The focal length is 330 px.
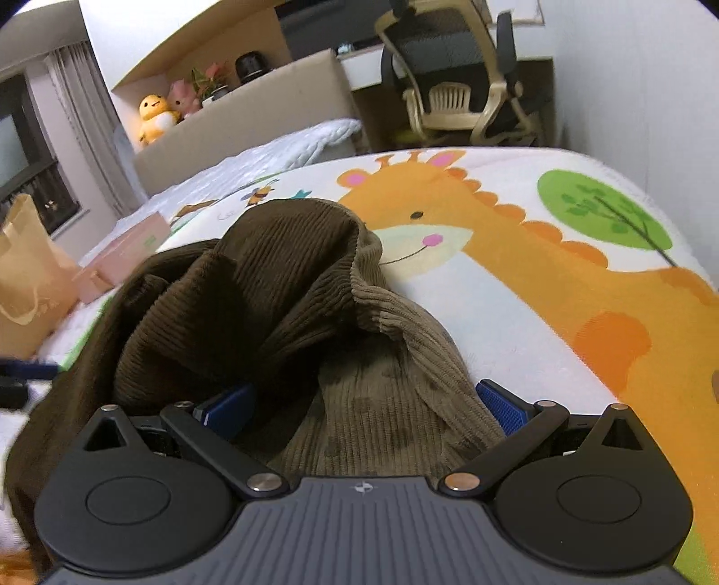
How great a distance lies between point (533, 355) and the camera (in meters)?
0.182

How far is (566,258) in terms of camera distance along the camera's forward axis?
23.0cm

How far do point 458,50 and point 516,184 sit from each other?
45.78 inches

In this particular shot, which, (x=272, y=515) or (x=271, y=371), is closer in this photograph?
(x=272, y=515)

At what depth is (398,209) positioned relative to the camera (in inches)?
13.93

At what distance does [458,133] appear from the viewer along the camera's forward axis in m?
1.136

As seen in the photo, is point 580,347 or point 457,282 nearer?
point 580,347

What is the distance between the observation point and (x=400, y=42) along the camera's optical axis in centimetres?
103.4

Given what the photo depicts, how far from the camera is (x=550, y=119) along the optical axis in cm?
128.6

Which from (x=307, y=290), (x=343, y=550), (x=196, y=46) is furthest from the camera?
(x=196, y=46)

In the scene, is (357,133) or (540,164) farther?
(357,133)

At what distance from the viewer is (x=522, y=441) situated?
0.070m

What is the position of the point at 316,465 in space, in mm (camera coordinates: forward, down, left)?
(128, 64, 20)

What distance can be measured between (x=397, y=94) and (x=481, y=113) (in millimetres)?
613

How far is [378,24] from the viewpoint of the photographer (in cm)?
96.9

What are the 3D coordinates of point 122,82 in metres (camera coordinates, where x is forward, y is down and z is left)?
(1.391, -1.497, 1.599)

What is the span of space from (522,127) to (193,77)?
2.031 m

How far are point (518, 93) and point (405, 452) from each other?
115.1 centimetres

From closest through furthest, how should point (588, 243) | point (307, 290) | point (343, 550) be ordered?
point (343, 550), point (307, 290), point (588, 243)

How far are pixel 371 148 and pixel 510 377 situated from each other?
1504 millimetres

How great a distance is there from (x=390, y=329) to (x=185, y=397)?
0.096 metres

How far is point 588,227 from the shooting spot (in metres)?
0.252

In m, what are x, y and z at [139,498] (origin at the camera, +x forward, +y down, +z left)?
(0.044, 0.035, 0.041)
